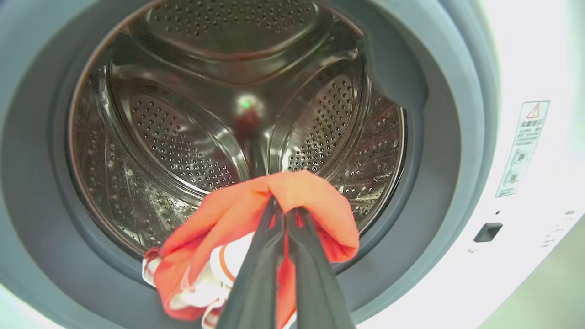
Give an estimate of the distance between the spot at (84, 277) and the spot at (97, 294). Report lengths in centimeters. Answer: 1.6 centimeters
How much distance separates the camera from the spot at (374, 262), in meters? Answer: 0.232 meters
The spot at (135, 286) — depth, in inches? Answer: 7.7 inches
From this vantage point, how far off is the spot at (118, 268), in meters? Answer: 0.194 meters
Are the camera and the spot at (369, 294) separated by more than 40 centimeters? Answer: no
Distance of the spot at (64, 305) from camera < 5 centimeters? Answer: no
